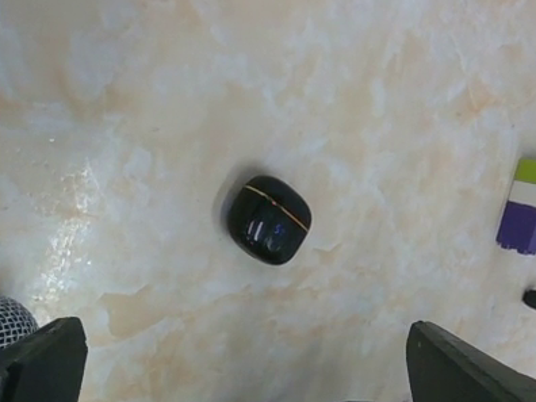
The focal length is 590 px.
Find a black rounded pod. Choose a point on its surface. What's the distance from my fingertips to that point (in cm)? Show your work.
Where the fingertips would meet: at (240, 336), depth ≈ 14.9 cm
Black rounded pod: at (268, 219), depth ≈ 32.4 cm
Forward = object depth − fingertip depth = 32.4 − 14.9 = 17.5 cm
Right of the fingertips ≈ 1.5 cm
Down from the fingertips ≈ -4.1 cm
Straight-line distance = √(forward² + right² + down²) = √(17.5² + 1.5² + (-4.1)²) = 18.0 cm
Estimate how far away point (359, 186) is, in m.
0.398
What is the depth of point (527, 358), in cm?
66.5
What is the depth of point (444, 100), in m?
0.430
